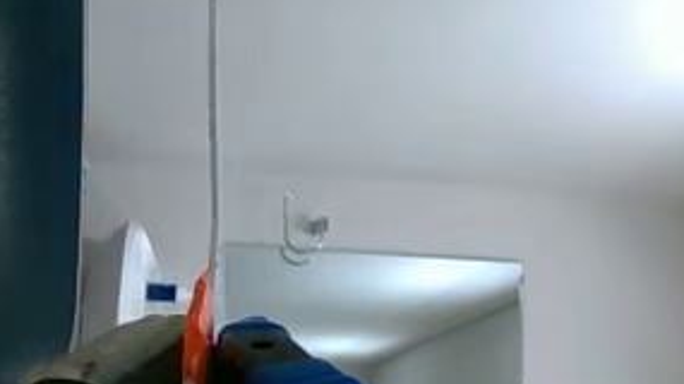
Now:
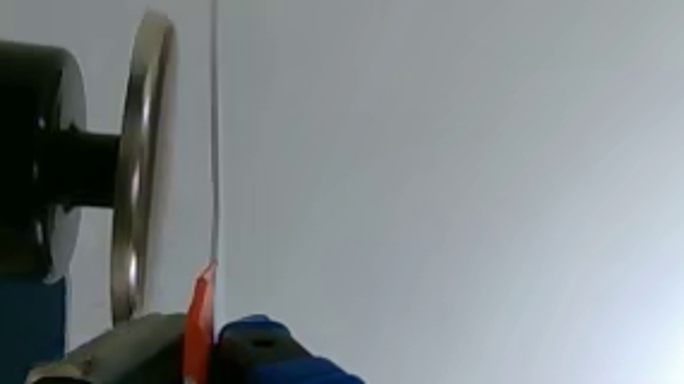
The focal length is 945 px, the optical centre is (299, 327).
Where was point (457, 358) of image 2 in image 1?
out of view
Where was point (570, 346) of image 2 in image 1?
out of view
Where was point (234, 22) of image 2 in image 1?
out of view
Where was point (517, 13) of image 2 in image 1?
out of view
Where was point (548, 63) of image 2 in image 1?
out of view
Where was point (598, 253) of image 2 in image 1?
out of view
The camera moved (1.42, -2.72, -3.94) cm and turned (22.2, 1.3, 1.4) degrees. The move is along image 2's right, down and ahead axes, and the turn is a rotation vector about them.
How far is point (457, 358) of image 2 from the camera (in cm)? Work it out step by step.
Match in image 1: out of view, so can't triangulate
Estimated depth ≈ 184.2 cm
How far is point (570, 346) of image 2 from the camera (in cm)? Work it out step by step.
Match in image 1: out of view, so can't triangulate
Estimated depth ≈ 180.9 cm
